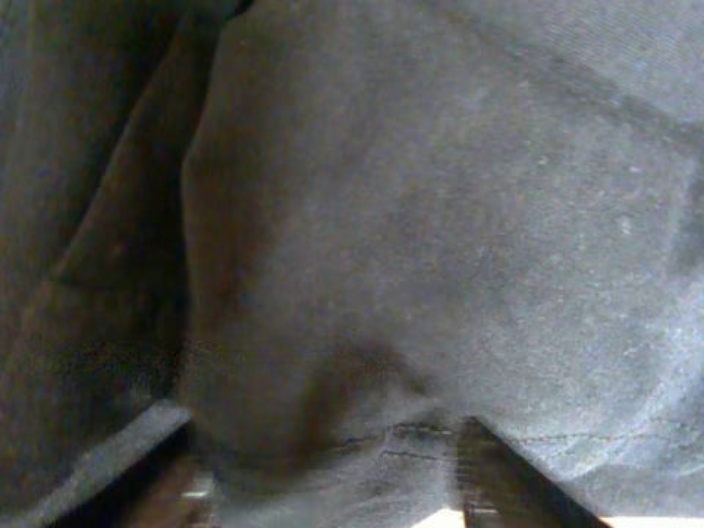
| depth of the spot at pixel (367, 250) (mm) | 95 |
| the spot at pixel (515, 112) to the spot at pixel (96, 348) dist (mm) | 94 |
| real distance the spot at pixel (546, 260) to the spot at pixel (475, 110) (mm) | 38 |
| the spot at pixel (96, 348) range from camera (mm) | 93 |
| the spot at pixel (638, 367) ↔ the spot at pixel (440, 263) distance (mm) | 66 |
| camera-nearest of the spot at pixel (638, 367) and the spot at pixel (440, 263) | spot at pixel (440, 263) |
